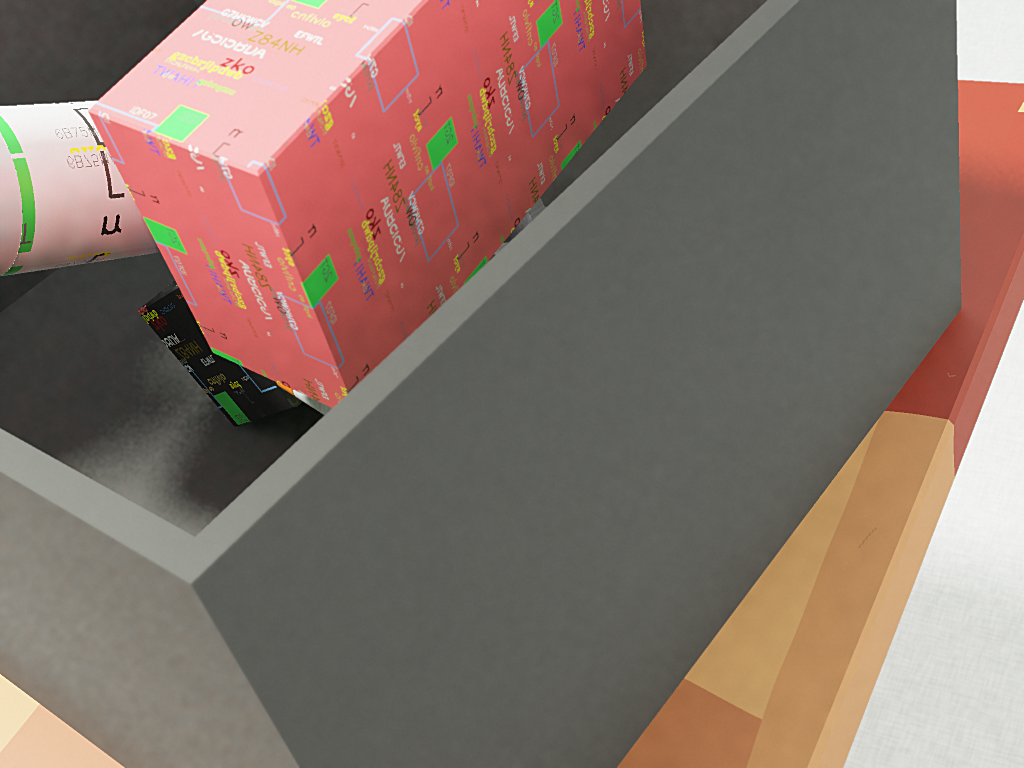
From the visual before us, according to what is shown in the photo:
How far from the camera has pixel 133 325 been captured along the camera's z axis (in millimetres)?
607

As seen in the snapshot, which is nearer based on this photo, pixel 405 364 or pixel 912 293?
pixel 405 364

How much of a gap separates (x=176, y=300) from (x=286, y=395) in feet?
0.17

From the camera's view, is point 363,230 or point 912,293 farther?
point 912,293

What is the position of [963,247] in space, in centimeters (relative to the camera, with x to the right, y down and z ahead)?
(17.3, -5.2, 52.3)

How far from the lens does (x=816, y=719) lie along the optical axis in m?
0.39

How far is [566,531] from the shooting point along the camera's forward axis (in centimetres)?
33.3

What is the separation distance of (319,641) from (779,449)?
18.7cm

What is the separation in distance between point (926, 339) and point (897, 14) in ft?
0.43

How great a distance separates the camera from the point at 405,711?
30.2cm

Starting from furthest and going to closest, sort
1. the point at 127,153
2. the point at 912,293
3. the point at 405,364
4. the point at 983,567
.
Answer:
1. the point at 983,567
2. the point at 912,293
3. the point at 127,153
4. the point at 405,364

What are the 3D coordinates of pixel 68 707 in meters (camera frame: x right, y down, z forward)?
(-0.137, 0.100, 0.423)

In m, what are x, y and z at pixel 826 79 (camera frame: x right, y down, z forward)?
(0.085, -0.082, 0.369)

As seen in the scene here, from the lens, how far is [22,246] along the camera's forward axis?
478 mm

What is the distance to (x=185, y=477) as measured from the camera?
0.52 metres

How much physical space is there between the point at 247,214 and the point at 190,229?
3.2 cm

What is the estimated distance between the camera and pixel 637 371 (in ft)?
1.10

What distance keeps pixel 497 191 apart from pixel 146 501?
0.655 ft

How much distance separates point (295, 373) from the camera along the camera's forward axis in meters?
0.39

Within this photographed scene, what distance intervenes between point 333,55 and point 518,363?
9.8 centimetres

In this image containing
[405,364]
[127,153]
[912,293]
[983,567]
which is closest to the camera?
[405,364]

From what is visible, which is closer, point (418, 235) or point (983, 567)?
point (418, 235)

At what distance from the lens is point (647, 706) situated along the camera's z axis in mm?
394
